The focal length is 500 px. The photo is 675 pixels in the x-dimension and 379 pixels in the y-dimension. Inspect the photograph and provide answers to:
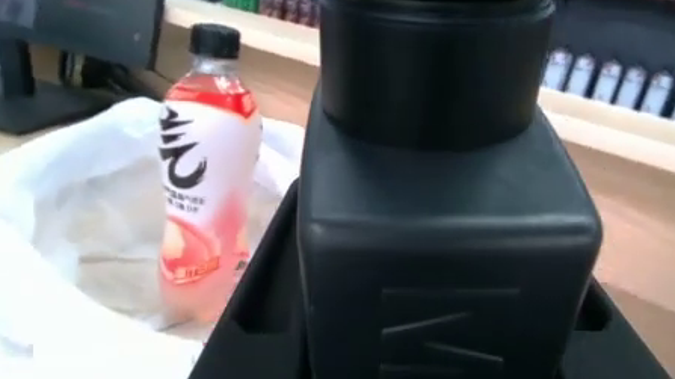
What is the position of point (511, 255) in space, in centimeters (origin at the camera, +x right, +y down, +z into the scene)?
(1.9, 0.7, 5.2)

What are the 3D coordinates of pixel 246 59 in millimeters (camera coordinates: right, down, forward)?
(-125, -180, 701)

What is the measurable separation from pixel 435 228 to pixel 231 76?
0.282 m

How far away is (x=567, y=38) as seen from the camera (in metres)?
1.765

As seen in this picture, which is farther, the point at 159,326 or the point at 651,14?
the point at 651,14

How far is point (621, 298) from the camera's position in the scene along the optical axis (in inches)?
18.75

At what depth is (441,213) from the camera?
0.053 m

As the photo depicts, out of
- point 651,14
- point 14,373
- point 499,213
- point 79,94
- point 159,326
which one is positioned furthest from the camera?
point 651,14

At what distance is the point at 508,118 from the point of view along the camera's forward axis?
6.2cm

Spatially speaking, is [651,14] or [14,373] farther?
[651,14]

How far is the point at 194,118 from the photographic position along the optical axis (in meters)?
0.297

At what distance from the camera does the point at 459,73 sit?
0.187ft

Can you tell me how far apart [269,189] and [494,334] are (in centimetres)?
41.0

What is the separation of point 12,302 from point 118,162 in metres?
0.148

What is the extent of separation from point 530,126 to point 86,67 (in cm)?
87.6

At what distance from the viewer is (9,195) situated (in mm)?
332

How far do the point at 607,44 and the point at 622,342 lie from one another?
193.9 centimetres

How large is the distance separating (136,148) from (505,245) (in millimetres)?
405

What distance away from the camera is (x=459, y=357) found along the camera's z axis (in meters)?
0.061

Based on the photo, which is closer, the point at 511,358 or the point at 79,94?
the point at 511,358

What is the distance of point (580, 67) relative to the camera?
1.612m

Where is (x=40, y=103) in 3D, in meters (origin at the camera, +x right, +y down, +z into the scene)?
(-0.420, -0.121, 0.727)

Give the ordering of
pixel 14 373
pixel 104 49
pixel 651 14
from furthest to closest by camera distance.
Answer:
1. pixel 651 14
2. pixel 104 49
3. pixel 14 373
